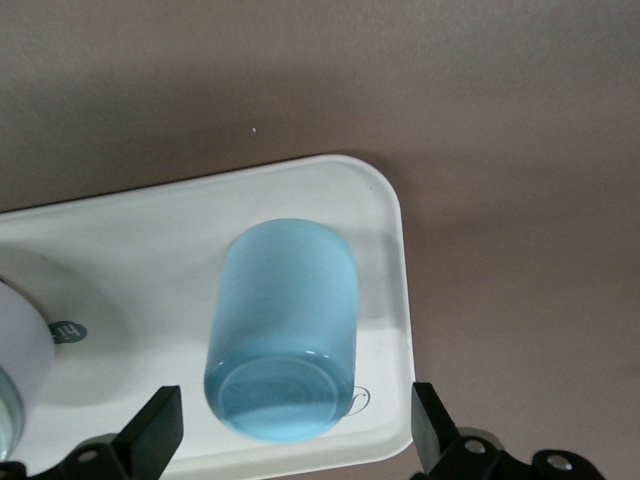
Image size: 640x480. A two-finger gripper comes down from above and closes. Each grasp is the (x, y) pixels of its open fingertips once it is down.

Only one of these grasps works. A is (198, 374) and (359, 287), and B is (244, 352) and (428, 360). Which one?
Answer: A

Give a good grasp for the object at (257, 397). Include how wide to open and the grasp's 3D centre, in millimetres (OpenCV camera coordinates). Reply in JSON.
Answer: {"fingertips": [[185, 327], [379, 338]], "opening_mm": 82, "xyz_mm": [-16, 38, 164]}

